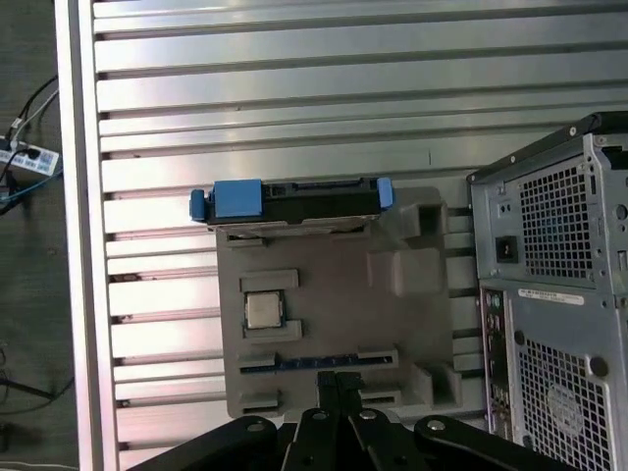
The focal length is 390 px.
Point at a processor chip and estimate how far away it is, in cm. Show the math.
Position in the image: (262, 309)
Edges: (245, 311), (283, 308)
Apparent span = sqrt((283 - 245)^2 + (311 - 308)^2) = 38 px
Real span ≈ 3.4 cm
Distance = focal length * real span / apparent span = 390 * 3.4 / 38 = 34.9 cm
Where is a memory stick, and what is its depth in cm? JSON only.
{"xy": [314, 361], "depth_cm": 35.8}
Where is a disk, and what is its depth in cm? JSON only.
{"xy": [293, 200], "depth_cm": 22.4}
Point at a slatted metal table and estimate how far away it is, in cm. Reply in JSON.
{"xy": [293, 87], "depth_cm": 38.6}
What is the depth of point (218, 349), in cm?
37.3
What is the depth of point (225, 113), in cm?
38.4
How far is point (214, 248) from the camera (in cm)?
37.8
